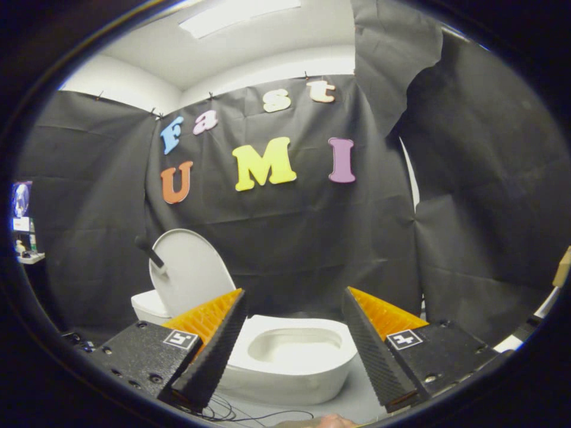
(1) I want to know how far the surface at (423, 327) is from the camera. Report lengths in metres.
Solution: I'd estimate 0.059 metres.
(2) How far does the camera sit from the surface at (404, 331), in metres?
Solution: Close to 0.062 metres.
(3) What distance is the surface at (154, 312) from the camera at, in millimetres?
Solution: Roughly 361 millimetres.
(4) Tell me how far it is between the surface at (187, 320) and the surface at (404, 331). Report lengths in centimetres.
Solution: Roughly 11.8 centimetres.
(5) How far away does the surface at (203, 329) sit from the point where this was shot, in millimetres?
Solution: Depth: 80 millimetres.
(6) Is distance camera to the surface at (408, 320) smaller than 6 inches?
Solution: Yes.
